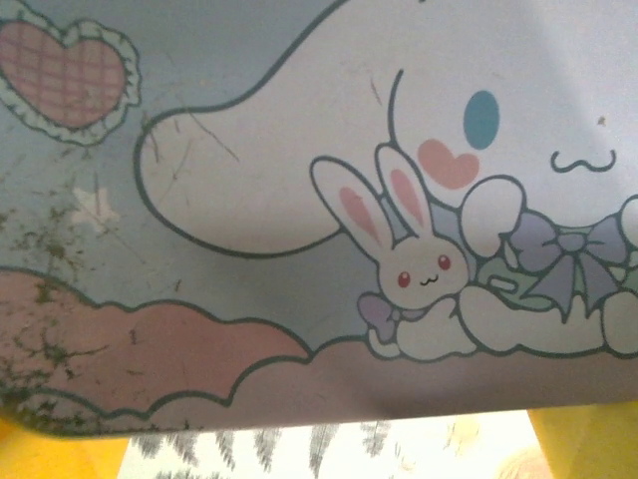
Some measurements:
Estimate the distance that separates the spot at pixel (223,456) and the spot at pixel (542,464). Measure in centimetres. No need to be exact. 12 centimetres
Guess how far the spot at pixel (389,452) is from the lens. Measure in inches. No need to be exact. 6 inches
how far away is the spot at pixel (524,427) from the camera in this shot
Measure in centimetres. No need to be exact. 15 centimetres
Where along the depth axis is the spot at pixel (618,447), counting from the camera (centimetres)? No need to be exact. 7 centimetres
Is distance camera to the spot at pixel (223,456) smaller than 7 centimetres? No
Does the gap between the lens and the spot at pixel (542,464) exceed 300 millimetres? No
